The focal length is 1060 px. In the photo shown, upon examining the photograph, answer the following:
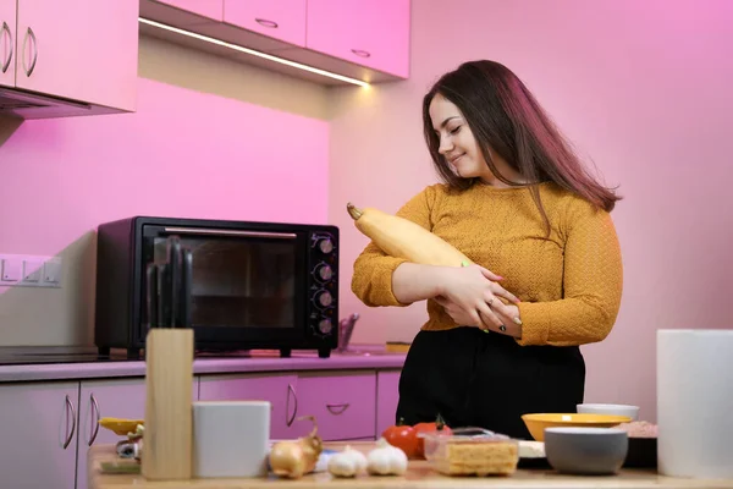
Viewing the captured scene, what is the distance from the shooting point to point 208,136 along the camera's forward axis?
10.9 feet

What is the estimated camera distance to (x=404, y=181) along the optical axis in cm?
356

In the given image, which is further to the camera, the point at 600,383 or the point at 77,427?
the point at 600,383

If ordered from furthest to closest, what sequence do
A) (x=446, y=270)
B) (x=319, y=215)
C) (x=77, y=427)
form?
(x=319, y=215), (x=77, y=427), (x=446, y=270)

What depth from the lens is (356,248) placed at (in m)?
3.65

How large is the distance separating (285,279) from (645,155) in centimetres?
109

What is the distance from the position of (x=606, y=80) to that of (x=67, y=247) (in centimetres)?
163

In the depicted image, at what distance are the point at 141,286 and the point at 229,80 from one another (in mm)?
989

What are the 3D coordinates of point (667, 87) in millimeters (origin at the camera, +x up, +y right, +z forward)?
(446, 855, 3002)

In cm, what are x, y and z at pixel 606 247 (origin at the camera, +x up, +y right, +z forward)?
(0, 39, 172)

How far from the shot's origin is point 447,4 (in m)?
3.50

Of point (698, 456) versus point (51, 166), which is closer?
point (698, 456)

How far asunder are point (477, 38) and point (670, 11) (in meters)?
0.66

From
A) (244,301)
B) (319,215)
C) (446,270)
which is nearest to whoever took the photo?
(446,270)

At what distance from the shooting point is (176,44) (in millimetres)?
3229

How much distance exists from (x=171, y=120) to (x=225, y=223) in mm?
562

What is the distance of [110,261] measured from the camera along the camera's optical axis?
9.27ft

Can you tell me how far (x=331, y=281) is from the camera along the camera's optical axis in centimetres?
293

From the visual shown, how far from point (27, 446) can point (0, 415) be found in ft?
0.31

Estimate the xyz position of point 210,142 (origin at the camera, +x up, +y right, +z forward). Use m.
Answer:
(0.32, -0.49, 3.33)

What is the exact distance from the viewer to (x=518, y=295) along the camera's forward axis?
5.89 feet

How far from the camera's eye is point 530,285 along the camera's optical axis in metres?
1.78

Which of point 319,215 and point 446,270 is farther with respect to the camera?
point 319,215
